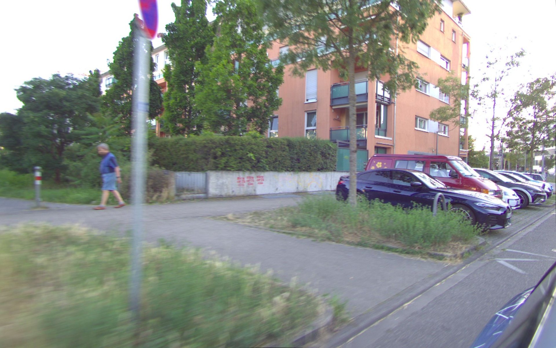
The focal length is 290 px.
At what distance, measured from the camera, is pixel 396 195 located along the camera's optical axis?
8.19 m

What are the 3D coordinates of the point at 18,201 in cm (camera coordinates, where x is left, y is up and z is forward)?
(797, -93, 894)

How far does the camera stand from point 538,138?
72.9ft

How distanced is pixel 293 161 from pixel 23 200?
989cm

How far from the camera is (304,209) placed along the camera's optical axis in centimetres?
721

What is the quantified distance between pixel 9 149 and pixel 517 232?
18.1 m

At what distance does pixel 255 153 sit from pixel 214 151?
1658 millimetres

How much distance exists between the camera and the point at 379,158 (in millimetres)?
11648

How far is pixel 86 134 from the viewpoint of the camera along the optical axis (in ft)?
41.9

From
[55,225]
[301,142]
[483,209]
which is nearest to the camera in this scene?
[55,225]

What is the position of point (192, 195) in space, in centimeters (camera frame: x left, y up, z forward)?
(293, -84, 1026)

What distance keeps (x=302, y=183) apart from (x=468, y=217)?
7.59 metres

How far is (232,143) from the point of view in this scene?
36.3ft

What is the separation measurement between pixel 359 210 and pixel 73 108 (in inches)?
462

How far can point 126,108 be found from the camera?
2441 centimetres

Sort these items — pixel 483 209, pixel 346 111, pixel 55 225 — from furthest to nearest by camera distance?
1. pixel 346 111
2. pixel 483 209
3. pixel 55 225

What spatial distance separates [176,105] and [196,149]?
8.26 m

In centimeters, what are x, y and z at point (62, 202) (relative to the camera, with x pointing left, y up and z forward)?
(668, -96, 904)

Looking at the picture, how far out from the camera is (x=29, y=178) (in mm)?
14496

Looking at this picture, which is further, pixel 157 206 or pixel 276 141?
pixel 276 141

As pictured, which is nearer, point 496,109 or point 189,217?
point 189,217

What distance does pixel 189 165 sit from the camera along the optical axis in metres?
11.4
